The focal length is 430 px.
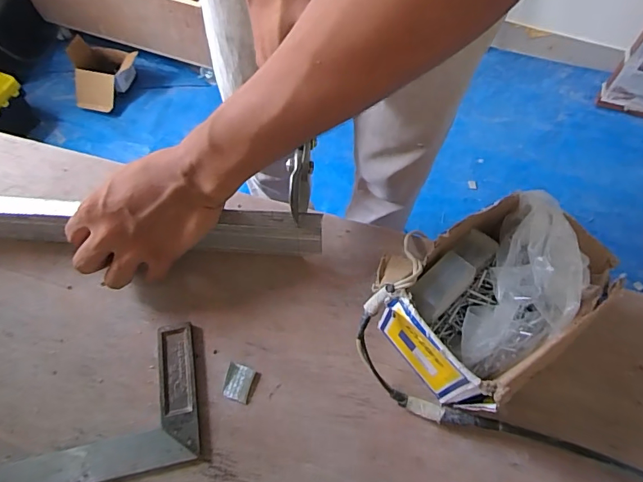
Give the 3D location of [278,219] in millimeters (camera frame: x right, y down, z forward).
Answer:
(-35, -18, 352)

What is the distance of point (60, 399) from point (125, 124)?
1.278 meters

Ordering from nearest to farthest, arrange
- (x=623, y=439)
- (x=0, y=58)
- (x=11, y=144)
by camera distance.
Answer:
(x=623, y=439) < (x=11, y=144) < (x=0, y=58)

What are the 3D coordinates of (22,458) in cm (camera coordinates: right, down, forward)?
(-21.7, 15.8, 31.5)

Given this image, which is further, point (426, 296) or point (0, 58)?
point (0, 58)

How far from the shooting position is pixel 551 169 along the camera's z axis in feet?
4.335

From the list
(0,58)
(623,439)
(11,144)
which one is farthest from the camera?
(0,58)

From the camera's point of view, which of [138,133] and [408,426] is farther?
[138,133]

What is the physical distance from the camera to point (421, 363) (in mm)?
318

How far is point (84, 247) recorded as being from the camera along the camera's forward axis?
1.084 feet

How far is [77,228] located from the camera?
33.2 centimetres

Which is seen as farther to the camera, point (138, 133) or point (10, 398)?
point (138, 133)

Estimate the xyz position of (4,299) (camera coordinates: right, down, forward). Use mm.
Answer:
(-274, 50, 375)

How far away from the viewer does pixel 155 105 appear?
1.448 m

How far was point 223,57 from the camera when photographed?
0.553 m

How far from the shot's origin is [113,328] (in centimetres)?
36.1

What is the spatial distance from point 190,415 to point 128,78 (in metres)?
1.455

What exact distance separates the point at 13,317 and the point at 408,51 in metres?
0.378

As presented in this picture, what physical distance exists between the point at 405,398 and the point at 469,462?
0.062 metres

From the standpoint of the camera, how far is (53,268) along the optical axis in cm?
39.3

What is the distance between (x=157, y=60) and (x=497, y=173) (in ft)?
3.967

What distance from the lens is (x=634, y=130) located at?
1.387 metres

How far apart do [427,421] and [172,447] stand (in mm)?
189
